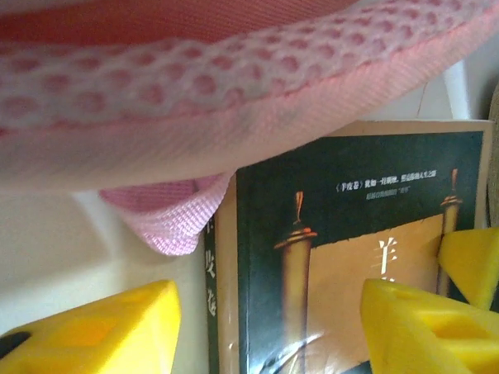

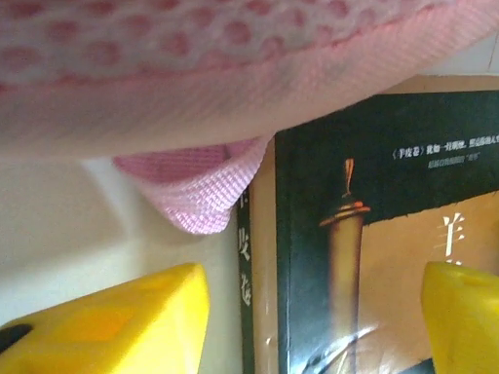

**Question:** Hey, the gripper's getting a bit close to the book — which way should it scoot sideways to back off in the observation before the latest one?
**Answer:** Left

